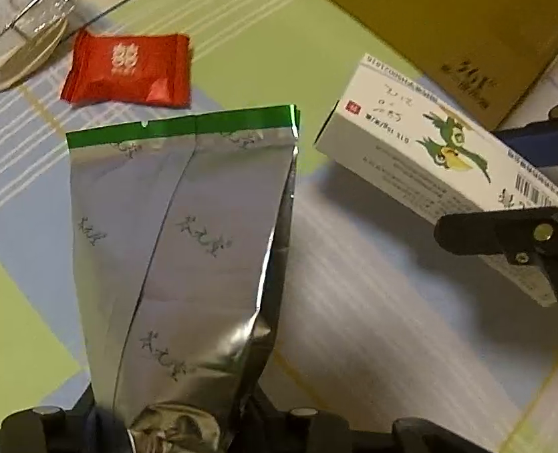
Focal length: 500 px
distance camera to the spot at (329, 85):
28.6 centimeters
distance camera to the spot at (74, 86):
24.5 centimeters
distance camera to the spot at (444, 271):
24.9 centimeters
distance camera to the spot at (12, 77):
25.2 centimeters
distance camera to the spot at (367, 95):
17.6 centimeters
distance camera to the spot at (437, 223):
18.5 centimeters
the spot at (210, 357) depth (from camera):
9.6 centimeters
